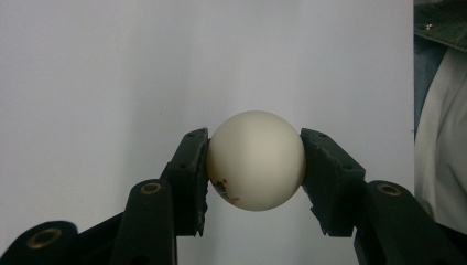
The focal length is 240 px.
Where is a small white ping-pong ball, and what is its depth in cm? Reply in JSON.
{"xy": [254, 160], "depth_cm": 7.4}
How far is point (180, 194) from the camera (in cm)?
7.0
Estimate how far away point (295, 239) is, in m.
0.237
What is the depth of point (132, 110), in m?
0.268
